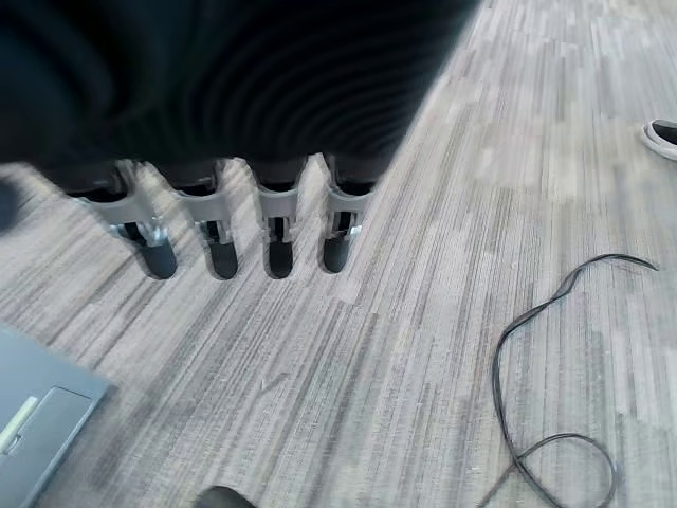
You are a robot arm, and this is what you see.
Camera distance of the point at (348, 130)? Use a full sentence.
In this image, the depth of the point at (348, 130) is roughly 61 mm.
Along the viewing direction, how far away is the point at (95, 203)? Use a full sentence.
In this image, the depth of the point at (95, 203) is roughly 91 mm.
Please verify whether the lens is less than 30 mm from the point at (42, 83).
nope
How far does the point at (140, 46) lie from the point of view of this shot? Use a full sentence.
Relative to the camera, the point at (140, 46) sits at a depth of 42 mm.
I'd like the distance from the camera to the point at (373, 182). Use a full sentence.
Along the camera's viewing axis, the point at (373, 182) is 88 mm out.
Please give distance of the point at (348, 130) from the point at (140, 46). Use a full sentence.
In the real scene, the point at (348, 130) and the point at (140, 46) are separated by 33 mm, point to point.
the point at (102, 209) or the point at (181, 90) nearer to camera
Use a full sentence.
Of the point at (102, 209) and the point at (181, 90), the one in front from the camera's view is the point at (181, 90).
